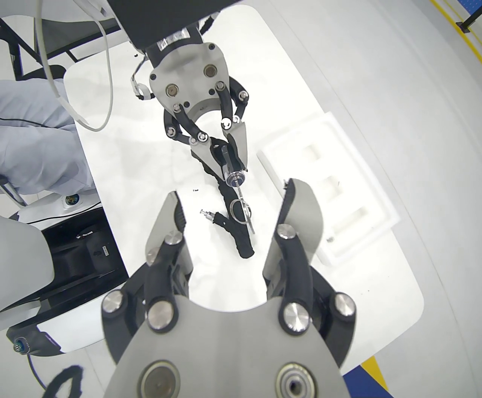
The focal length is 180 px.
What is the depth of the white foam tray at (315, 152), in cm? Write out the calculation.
Real span ~ 31.2 cm
Opposite edges: (293, 128), (365, 246)
Apparent span = sqrt((365 - 293)**2 + (246 - 128)**2) = 138 px
Distance = focal length * real span / apparent span = 180 * 31.2 / 138 = 40.7 cm
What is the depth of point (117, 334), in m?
0.059
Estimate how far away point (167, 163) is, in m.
0.433
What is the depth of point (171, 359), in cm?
4.8
